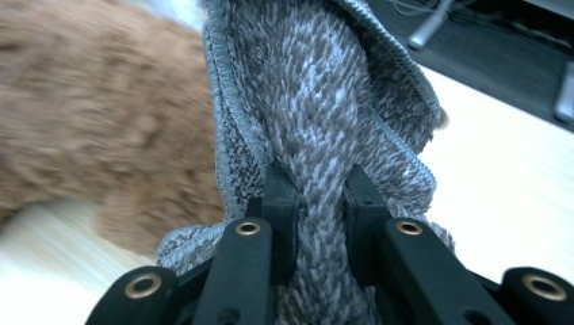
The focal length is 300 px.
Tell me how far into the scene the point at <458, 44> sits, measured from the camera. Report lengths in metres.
1.63

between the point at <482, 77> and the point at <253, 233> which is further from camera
point at <482, 77>

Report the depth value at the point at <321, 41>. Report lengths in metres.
0.09

